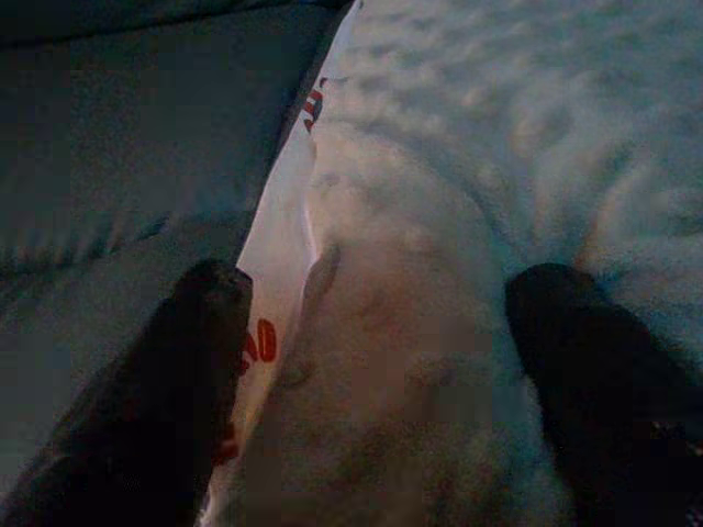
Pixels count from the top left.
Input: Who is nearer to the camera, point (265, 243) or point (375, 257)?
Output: Point (375, 257) is in front.
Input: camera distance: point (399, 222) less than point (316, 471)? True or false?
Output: false
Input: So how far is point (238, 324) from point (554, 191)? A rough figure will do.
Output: About 8 cm apart.
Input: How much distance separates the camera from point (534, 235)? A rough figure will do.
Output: About 10 cm.
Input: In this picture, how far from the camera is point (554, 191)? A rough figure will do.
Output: The camera is 10 cm from point (554, 191).
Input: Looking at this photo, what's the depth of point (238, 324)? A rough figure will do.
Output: Maybe 9 cm.
